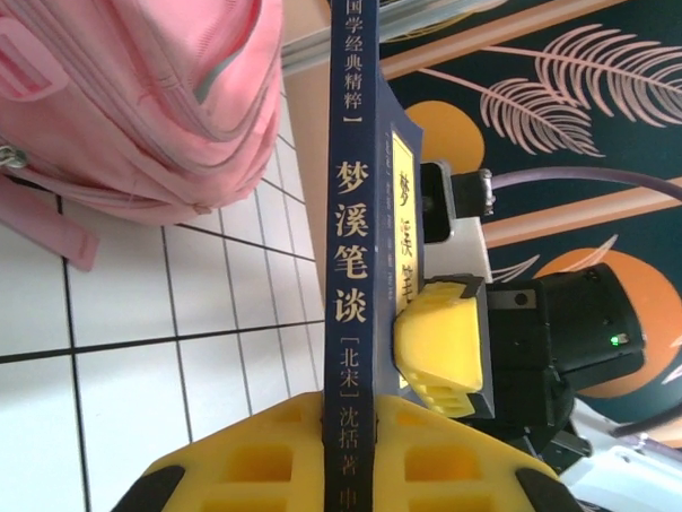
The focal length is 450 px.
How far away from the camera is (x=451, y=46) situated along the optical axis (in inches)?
32.04

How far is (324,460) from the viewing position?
0.232 feet

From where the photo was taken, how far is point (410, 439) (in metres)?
0.072

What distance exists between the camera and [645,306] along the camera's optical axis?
693 millimetres

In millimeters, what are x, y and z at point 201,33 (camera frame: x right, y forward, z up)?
(-90, 284, 143)

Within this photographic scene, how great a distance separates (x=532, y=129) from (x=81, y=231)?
2.349 ft

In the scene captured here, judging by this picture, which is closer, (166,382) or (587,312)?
(587,312)

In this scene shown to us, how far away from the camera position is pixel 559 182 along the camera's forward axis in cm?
74.3

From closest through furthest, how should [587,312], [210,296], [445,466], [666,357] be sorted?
[445,466] < [587,312] < [210,296] < [666,357]

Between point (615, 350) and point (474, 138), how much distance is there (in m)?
0.596

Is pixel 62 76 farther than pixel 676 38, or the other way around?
pixel 676 38

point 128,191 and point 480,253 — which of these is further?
point 128,191

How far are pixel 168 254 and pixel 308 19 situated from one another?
1.993 feet

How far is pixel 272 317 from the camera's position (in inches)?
21.32

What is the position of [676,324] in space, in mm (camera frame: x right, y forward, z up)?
(511, 677, -105)

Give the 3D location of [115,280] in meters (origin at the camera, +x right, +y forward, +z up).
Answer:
(-0.156, 0.306, -0.017)

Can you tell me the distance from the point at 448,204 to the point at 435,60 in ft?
2.279

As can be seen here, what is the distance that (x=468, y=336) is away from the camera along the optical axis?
158mm

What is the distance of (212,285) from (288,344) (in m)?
0.174

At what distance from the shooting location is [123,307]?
0.307 meters

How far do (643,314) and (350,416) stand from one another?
2.558 ft

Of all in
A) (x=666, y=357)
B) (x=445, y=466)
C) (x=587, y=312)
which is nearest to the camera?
(x=445, y=466)

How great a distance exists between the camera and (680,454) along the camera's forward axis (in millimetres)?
345
